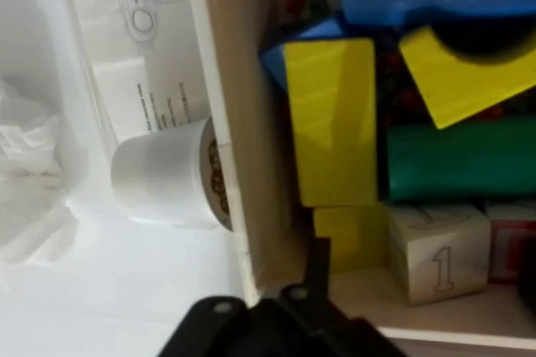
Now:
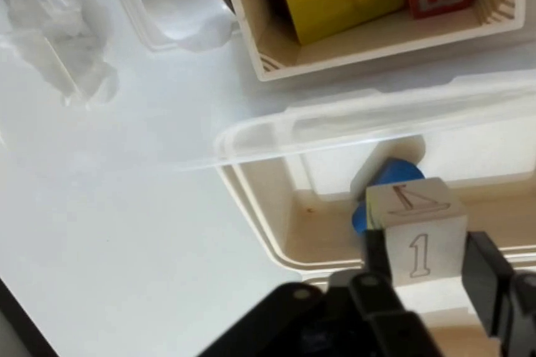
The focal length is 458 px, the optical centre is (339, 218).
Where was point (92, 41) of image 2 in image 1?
[59, 181]
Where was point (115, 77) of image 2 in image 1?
[73, 230]
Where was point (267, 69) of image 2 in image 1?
hidden
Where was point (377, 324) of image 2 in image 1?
on the gripper
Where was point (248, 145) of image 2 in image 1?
out of view
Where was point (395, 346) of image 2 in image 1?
on the gripper
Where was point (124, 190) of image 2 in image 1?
[57, 338]
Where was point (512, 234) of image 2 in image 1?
out of view
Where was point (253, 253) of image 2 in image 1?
out of view
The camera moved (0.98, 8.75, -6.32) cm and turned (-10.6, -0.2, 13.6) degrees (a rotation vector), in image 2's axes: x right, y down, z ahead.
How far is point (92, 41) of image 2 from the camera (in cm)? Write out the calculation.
Same point in image 1: (59, 181)
Lens distortion: small
Without the rotation = (59, 181) rotated by (10.6, 0.2, -13.6) degrees = (45, 164)
Shift in y = 164 − 41 = 123 px
Pixels from centre = 164 − 218 = -54 px
Depth = (focal length × move down − pixels from centre × move ahead) / shift = (458 × 8.75 − (-54) × (-6.32)) / 123 = (4007.5 − 341.28) / 123 = 3666.22 / 123 = 29.8 cm
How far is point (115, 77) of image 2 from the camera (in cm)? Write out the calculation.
Same point in image 1: (73, 230)
Lens distortion: small
Without the rotation = (73, 230) rotated by (10.6, 0.2, -13.6) degrees = (75, 208)
Shift in y = 208 − 77 = 131 px
Pixels from centre = 208 − 218 = -10 px
Depth = (focal length × move down − pixels from centre × move ahead) / shift = (458 × 8.75 − (-10) × (-6.32)) / 131 = (4007.5 − 63.2) / 131 = 3944.3 / 131 = 30.1 cm
